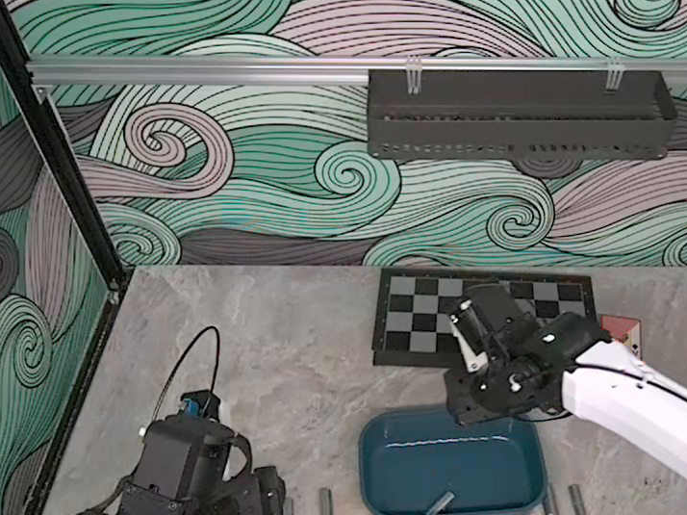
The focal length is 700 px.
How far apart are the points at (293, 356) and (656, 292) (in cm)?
62.9
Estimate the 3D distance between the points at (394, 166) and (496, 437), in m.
0.459
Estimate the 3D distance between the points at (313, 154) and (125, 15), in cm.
31.4
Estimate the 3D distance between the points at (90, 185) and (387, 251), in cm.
49.8
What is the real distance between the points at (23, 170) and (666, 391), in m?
0.926
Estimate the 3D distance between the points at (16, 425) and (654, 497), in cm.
89.6
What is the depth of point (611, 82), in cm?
96.0
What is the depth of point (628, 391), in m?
0.571
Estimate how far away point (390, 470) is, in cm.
98.2
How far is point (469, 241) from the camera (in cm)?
122.5
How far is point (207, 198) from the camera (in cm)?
114.7
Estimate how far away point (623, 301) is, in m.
1.193
